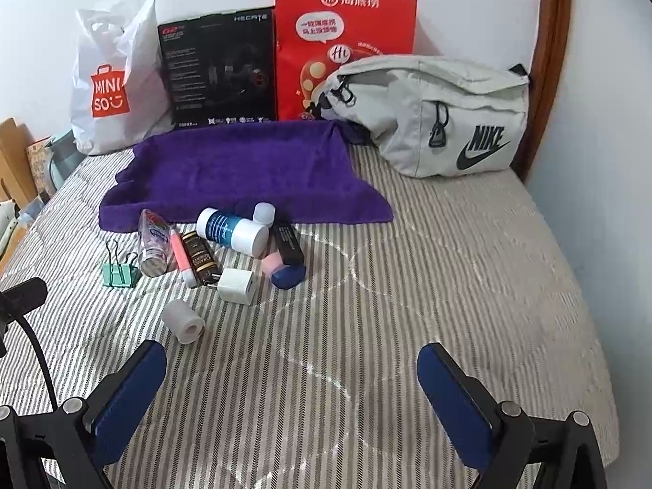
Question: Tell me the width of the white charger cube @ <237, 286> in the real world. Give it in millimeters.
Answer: 35 millimeters

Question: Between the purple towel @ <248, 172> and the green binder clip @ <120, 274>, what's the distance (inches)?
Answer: 9.0 inches

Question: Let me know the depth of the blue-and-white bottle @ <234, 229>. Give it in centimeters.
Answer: 29.8 centimeters

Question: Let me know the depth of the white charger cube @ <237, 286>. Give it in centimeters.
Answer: 26.2 centimeters

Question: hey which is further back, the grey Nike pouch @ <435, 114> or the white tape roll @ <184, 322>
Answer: the grey Nike pouch

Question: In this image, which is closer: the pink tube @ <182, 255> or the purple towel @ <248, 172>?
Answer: the pink tube

